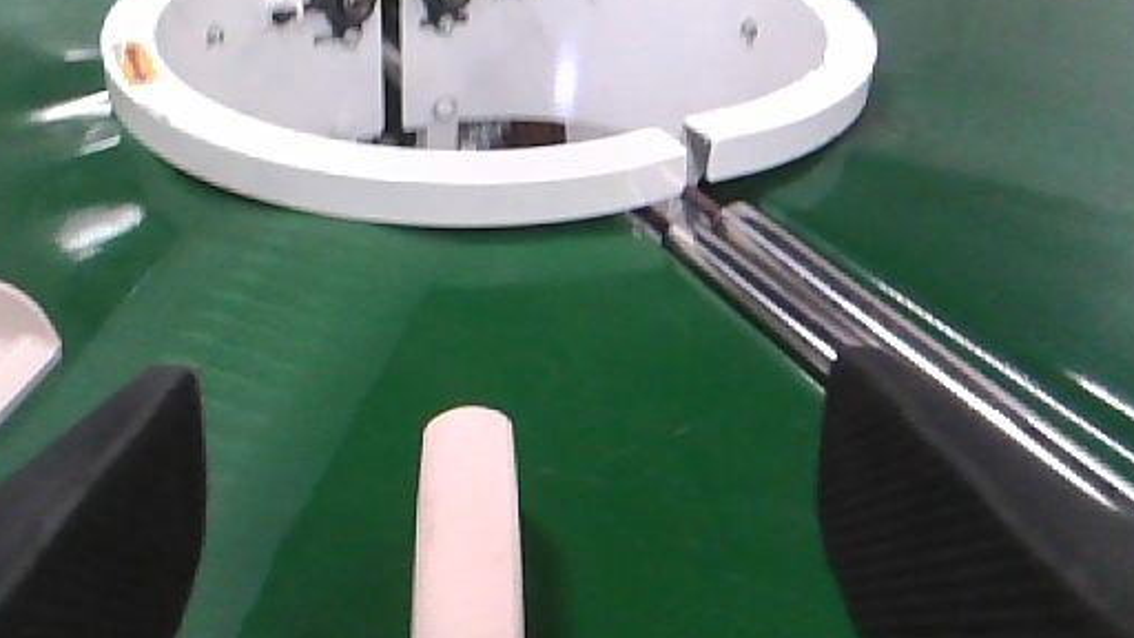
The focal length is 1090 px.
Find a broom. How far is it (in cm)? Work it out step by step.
Pixel: (468, 566)
Edges: (413, 567), (521, 567)
Span in the image = 521 - 413 = 108 px
Real span ≈ 3.9 cm
Distance from the camera = focal length × real span / span in the image = 1090 × 3.9 / 108 = 39.4 cm
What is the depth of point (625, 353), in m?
0.588
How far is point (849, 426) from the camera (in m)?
0.127
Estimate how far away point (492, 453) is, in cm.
43.7
